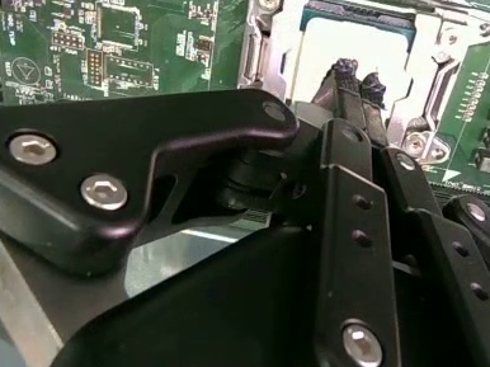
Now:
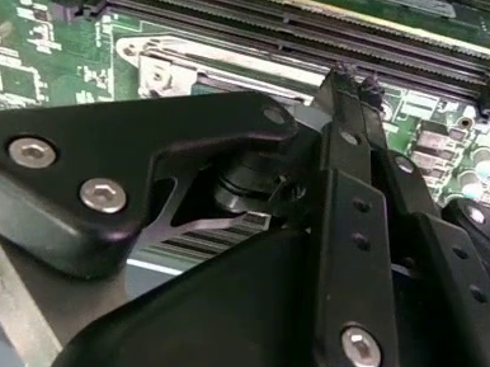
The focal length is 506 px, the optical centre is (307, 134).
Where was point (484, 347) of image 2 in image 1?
on the gripper
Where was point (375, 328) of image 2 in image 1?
on the gripper
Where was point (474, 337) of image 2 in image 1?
on the gripper
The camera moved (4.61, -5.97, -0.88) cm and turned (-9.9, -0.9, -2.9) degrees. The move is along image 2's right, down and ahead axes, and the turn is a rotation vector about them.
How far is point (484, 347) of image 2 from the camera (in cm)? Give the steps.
In image 1: it moves with the camera, so can't triangulate
Depth ≈ 7.0 cm
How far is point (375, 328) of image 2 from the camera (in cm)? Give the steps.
In image 1: it moves with the camera, so can't triangulate
Depth ≈ 6.5 cm
